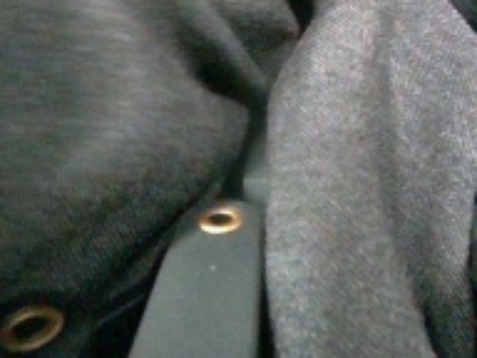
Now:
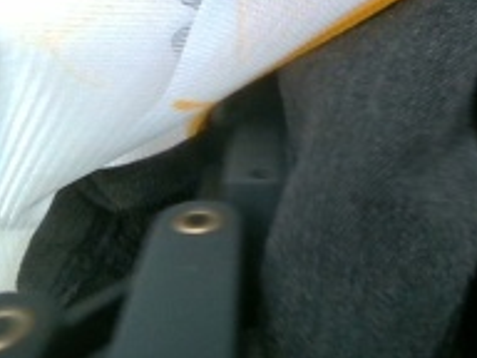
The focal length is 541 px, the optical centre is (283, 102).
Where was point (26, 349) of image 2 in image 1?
on the gripper
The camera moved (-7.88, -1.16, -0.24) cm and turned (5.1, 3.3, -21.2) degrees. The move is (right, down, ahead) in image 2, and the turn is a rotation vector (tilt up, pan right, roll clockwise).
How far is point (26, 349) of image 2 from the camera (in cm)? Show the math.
Same point in image 1: it moves with the camera, so can't triangulate
Depth ≈ 5.5 cm
